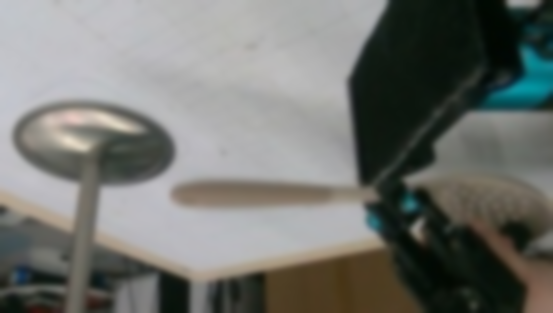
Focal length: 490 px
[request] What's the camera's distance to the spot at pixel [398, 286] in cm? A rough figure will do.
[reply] 197
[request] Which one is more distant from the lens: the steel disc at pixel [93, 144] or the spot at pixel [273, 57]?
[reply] steel disc at pixel [93, 144]
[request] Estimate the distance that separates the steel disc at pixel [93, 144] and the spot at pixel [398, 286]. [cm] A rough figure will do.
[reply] 175
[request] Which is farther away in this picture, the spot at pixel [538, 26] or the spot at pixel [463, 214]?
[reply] spot at pixel [463, 214]
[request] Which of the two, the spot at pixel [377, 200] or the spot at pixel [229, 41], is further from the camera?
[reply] spot at pixel [377, 200]
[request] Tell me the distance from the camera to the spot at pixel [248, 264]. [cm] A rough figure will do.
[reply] 77
